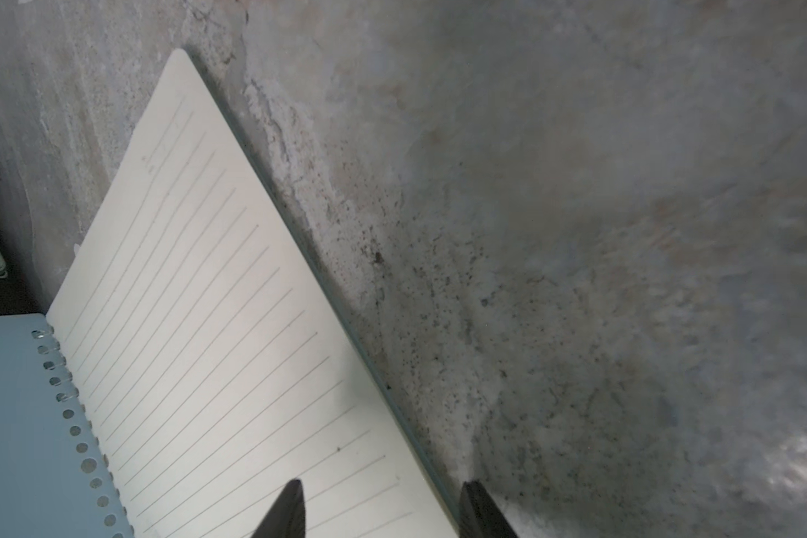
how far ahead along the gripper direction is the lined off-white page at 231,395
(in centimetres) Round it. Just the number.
5

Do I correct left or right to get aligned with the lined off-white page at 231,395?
left

